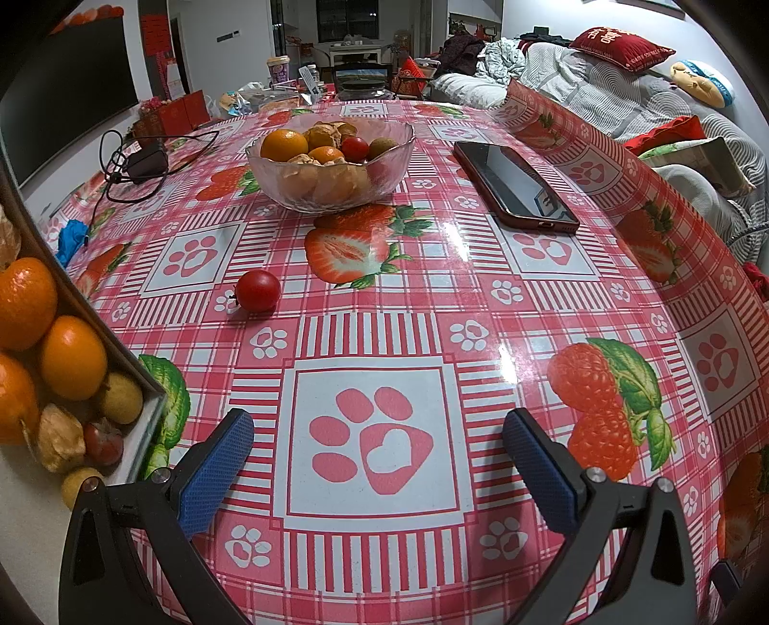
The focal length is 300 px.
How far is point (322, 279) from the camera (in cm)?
15.7
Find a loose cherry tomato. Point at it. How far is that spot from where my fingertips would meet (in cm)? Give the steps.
Where the fingertips would meet: at (376, 405), depth: about 13.1 cm
Loose cherry tomato: at (258, 291), depth: about 13.2 cm
Ahead = object depth - fingertip depth = 13.2 - 13.1 = 0.1 cm
Right of the fingertips: about -5.6 cm
Down from the fingertips: about -5.2 cm
Straight-line distance = sqrt(ahead^2 + right^2 + down^2) = sqrt(0.1^2 + (-5.6)^2 + (-5.2)^2) = 7.6 cm
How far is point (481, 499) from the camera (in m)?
0.092
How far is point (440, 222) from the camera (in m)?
0.186
